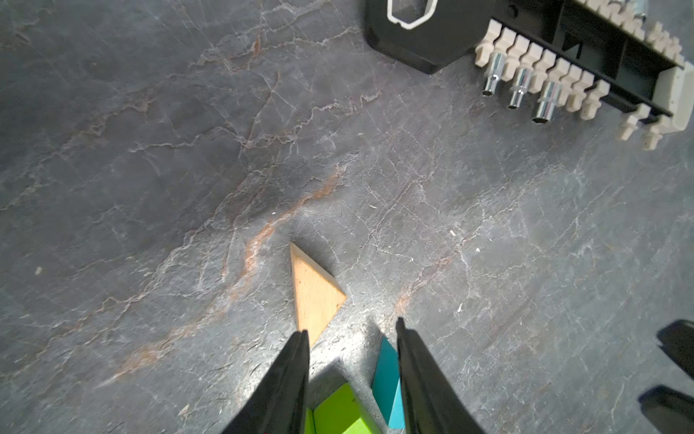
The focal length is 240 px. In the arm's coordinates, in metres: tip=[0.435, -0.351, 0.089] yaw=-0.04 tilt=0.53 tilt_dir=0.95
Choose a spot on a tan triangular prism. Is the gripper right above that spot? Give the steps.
Tan triangular prism: pixel (319, 296)
Where the gripper would land: (325, 302)
Gap right in the picture ≈ -0.004 m
Gap up in the picture ≈ 0.004 m
Picture right, in the arm's axes = (cos(yaw), sin(yaw)) = (cos(-0.04), sin(-0.04)) = (0.999, -0.040)
Picture up, in the arm's axes = (-sin(yaw), cos(yaw)) = (0.040, 0.999)
Move = gap right · picture right + gap up · picture up = -0.004 · (0.999, -0.040) + 0.004 · (0.040, 0.999) = (-0.004, 0.004) m
Goal = tip + move = (0.435, -0.351) + (-0.004, 0.004) = (0.431, -0.347) m
Distance to move = √((-0.004)² + 0.004²) = 0.006 m
Lined up (within 0.02 m)? 0.006 < 0.02, so yes
